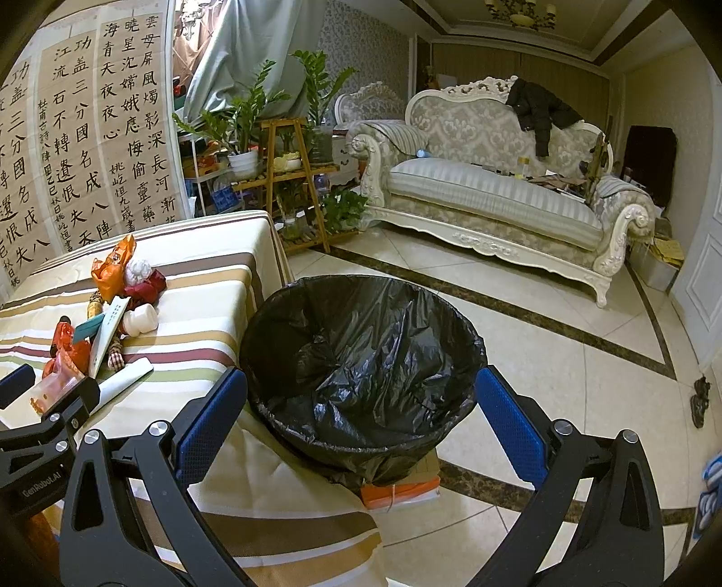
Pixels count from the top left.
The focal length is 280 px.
Check: the table located at (203, 289) nearer than 50 cm to camera?
Answer:
Yep.
Of the orange box located at (397, 490) and the cream sofa located at (497, 194), which lies nearer to the camera?
Answer:
The orange box.
what is distance between the cream sofa located at (497, 194) and the orange box located at (397, 490)
No need to be exact.
Answer:
134 cm.
Say whether the black liner located at (361, 361) is located less than 30 cm from the camera that shot this.
Answer:
Nope.
Quick one: depth of the point at (533, 309)? No need to be exact.
Answer:
119 cm.
